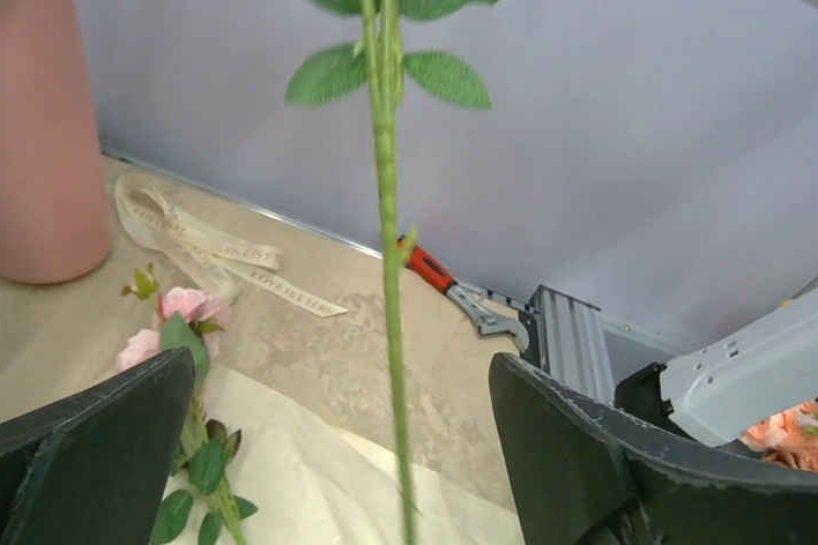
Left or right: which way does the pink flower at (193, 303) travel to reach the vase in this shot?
left
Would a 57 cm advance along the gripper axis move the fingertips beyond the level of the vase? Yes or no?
yes
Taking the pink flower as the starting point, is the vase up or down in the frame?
up
